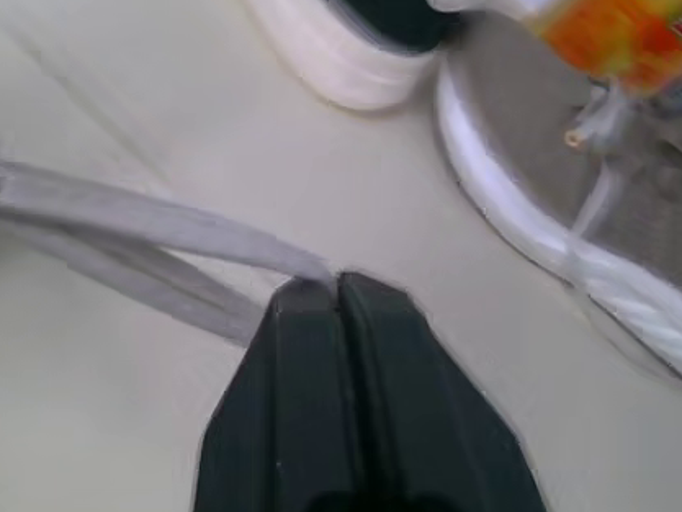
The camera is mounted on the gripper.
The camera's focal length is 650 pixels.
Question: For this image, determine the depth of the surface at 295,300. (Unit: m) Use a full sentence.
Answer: From where the picture was taken, the surface at 295,300 is about 0.082 m away.

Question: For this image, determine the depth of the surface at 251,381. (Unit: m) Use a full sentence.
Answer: From where the picture was taken, the surface at 251,381 is about 0.070 m away.

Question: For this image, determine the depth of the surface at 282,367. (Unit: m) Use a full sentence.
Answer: From where the picture was taken, the surface at 282,367 is about 0.069 m away.

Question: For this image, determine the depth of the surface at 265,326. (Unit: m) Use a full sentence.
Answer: From where the picture was taken, the surface at 265,326 is about 0.077 m away.

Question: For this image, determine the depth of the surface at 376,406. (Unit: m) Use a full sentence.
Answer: From where the picture was taken, the surface at 376,406 is about 0.067 m away.

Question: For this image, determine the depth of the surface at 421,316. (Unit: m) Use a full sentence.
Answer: From where the picture was taken, the surface at 421,316 is about 0.081 m away.

